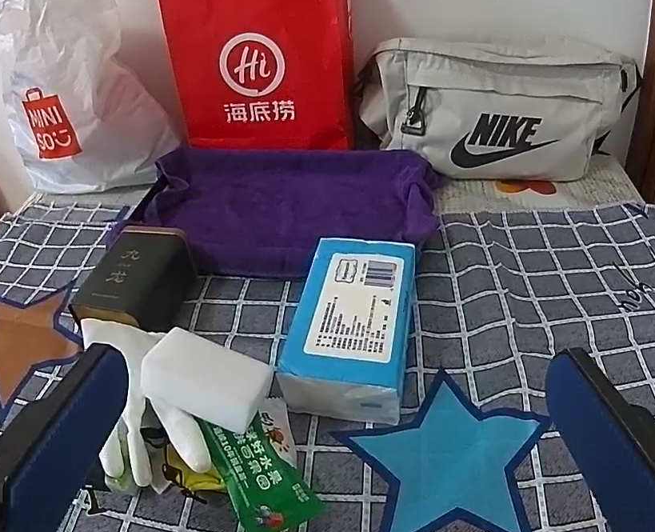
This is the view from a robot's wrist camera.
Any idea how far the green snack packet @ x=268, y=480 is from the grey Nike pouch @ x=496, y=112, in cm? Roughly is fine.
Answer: Roughly 49 cm.
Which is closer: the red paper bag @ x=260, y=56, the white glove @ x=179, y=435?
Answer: The white glove, I think.
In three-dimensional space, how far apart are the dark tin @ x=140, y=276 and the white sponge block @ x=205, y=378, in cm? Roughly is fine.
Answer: I'd say 15 cm.
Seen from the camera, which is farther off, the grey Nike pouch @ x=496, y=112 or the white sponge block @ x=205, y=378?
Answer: Looks like the grey Nike pouch.
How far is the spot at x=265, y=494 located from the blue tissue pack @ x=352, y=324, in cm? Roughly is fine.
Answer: Somewhere around 15 cm.
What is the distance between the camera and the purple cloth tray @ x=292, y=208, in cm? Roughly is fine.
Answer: 60 cm or so.
